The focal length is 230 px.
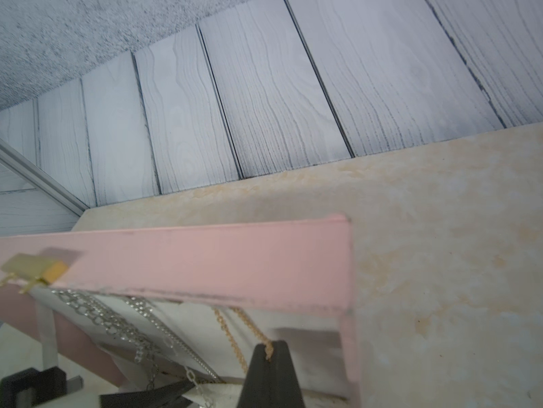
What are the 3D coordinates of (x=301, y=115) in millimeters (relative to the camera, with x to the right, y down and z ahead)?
(46, -127, 363)

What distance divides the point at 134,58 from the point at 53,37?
0.122m

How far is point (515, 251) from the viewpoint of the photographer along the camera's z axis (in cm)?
24.8

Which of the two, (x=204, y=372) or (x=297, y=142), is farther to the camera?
(x=297, y=142)

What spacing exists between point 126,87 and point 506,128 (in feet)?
1.933

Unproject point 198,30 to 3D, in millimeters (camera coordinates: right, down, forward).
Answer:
(-105, -228, 334)

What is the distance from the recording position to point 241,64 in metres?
0.345

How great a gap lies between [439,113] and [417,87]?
5.0cm

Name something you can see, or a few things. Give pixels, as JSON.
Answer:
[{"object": "thin gold jewelry chain", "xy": [227, 330]}]

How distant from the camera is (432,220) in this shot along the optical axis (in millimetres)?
296

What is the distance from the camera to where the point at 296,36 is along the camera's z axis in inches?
12.32

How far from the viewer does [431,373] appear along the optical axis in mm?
208

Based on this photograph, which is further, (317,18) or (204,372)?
(317,18)

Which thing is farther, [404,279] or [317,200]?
[317,200]

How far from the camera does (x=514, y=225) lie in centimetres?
26.3

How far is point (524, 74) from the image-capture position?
28.9 centimetres

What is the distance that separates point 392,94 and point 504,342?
28.6 centimetres

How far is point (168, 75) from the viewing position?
376 millimetres
